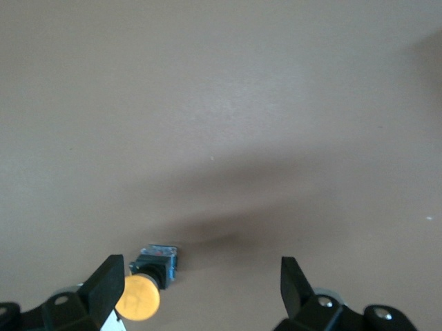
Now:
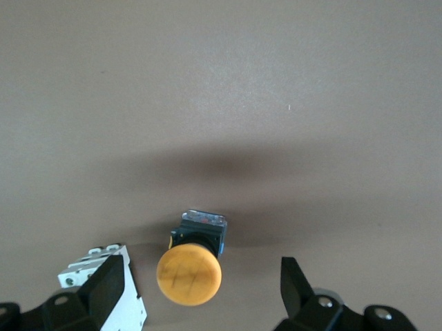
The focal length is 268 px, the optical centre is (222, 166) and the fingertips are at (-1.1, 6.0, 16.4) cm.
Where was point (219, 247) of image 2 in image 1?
[167, 273]
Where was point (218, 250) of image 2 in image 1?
[165, 276]
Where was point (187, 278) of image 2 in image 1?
[134, 300]
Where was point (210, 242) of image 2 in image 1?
[156, 271]
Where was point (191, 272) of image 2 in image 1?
[136, 296]
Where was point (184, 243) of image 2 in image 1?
[138, 273]
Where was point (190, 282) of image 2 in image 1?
[136, 303]
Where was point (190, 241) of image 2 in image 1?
[141, 271]
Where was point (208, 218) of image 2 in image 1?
[161, 251]
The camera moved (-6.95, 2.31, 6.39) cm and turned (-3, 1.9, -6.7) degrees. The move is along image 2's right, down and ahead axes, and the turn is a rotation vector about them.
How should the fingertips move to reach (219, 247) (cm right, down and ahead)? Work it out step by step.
Same point in image 1: (167, 273)
Lens distortion: small
Without the rotation = (167, 273) rotated by (3, -1.9, 6.7) degrees = (148, 250)
Disparity in x = 148 - 219 = -71 px
Pixels from centre = 148 - 222 = -74 px
Depth = (focal length * move right - pixels from centre * move ahead) / disparity = (268 * (-6.95) - (-74) * 6.39) / (-71) = (-1862.6 - (-472.86)) / (-71) = -1389.74 / (-71) = 19.6 cm
Right of the camera = (x - centre x) * depth / focal length = (219 - 222) * 19.6 / 268 = -0.2 cm
Down from the camera = (y - centre y) * depth / focal length = (247 - 166) * 19.6 / 268 = 5.9 cm
From the fingertips = (right, down, depth) - fingertips = (-0.2, 5.9, 19.6) - (-1.1, 6.0, 16.4) = (0.9, -0.1, 3.2) cm
Would closing now pinch that exact spot? no
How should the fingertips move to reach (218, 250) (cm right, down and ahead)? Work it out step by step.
Same point in image 1: (165, 276)
Lens distortion: small
Without the rotation = (165, 276) rotated by (3, -1.9, 6.7) degrees = (145, 253)
Disparity in x = 145 - 218 = -73 px
Pixels from centre = 145 - 222 = -77 px
Depth = (focal length * move right - pixels from centre * move ahead) / disparity = (268 * (-6.95) - (-77) * 6.39) / (-73) = (-1862.6 - (-492.03)) / (-73) = -1370.57 / (-73) = 18.8 cm
Right of the camera = (x - centre x) * depth / focal length = (218 - 222) * 18.8 / 268 = -0.3 cm
Down from the camera = (y - centre y) * depth / focal length = (250 - 166) * 18.8 / 268 = 5.9 cm
From the fingertips = (right, down, depth) - fingertips = (-0.3, 5.9, 18.8) - (-1.1, 6.0, 16.4) = (0.8, -0.1, 2.4) cm
Would closing now pinch that exact spot? no
